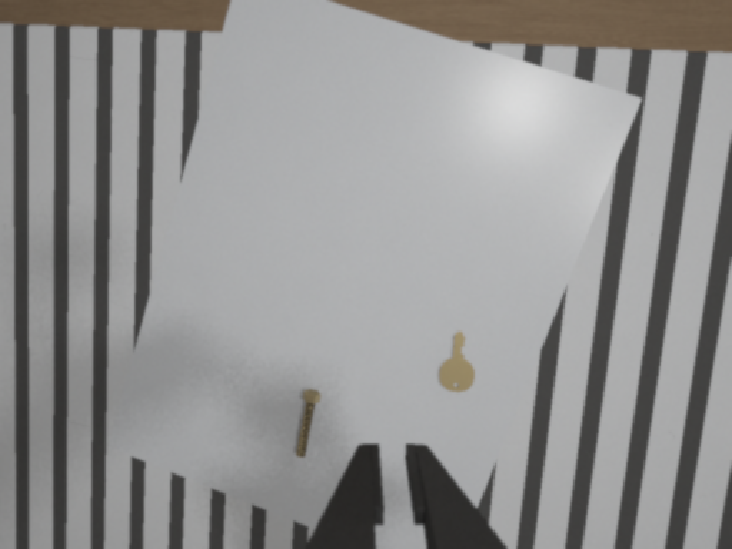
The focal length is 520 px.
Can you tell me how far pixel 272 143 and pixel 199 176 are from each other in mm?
65

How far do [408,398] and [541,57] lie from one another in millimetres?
271

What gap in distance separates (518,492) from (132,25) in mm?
1281

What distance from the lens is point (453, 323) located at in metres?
0.40

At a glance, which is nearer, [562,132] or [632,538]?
[562,132]

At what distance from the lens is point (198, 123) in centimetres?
40.7

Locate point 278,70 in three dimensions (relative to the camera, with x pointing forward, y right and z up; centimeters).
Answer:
(39.4, -6.7, 15.4)

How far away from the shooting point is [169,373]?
434 mm

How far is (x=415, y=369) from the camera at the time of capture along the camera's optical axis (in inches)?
16.05

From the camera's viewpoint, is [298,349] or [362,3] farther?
[362,3]

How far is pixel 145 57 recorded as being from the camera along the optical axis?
1.336 ft

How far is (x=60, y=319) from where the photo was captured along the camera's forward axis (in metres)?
0.44

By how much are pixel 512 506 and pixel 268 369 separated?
0.22 m

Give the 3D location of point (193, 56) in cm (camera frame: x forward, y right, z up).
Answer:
(40.2, -13.3, 16.8)

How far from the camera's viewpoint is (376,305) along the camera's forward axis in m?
0.41

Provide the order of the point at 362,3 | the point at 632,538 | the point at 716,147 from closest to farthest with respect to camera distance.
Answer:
the point at 716,147 → the point at 632,538 → the point at 362,3

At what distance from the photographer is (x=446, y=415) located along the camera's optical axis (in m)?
0.41
